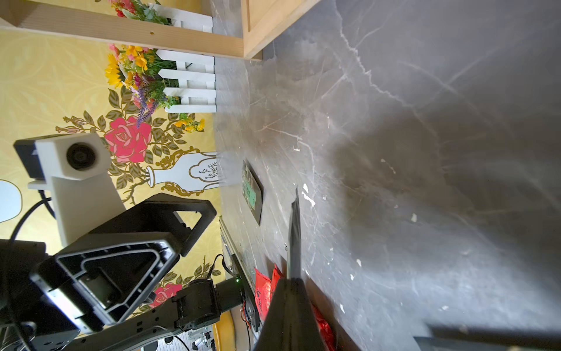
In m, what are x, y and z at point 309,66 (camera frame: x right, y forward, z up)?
(0.021, 0.177, 0.092)

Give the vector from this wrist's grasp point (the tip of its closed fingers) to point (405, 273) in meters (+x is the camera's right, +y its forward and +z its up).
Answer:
(0.073, 0.027, -0.005)

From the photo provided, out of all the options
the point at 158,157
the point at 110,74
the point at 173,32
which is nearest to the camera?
the point at 173,32

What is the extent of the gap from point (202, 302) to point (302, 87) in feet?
1.54

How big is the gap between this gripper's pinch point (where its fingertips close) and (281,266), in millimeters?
203

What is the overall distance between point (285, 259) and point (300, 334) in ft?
0.70

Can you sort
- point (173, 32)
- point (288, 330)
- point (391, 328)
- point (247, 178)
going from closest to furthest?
point (288, 330), point (391, 328), point (173, 32), point (247, 178)

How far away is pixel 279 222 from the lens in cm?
27.4

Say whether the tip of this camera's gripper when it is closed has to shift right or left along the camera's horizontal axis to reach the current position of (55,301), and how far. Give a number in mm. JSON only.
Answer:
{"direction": "left", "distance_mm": 174}

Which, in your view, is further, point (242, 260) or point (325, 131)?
point (242, 260)

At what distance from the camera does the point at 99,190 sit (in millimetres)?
178

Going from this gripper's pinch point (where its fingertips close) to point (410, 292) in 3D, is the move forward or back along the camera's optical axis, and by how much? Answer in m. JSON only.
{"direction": "forward", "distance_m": 0.025}

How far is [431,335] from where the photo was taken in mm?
112

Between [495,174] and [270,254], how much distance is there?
0.29 metres

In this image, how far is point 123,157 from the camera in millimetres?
566

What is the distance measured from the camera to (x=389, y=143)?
0.12 meters

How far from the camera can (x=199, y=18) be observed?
43.9 centimetres

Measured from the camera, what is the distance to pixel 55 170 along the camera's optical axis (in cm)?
14.9

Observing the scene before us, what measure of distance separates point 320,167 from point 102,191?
7.90 inches

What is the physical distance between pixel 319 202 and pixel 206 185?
1.959ft

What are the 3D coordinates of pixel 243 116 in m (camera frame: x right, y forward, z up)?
(-0.075, 0.348, 0.099)

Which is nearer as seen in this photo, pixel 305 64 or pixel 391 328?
pixel 391 328

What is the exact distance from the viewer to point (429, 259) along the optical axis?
0.11 m

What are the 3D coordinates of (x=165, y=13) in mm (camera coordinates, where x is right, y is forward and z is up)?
(-249, 405, 313)

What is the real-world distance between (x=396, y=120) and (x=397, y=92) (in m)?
0.01

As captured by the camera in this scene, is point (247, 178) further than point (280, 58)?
Yes

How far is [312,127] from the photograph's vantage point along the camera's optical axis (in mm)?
183
